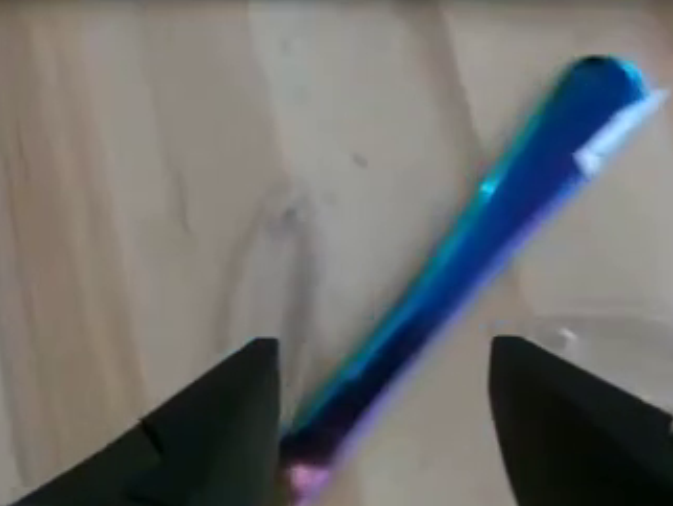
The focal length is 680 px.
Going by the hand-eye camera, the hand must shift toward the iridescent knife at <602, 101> up.
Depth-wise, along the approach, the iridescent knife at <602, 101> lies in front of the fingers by 6.7 cm.
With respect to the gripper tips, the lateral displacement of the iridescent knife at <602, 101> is 5.1 cm to the right.
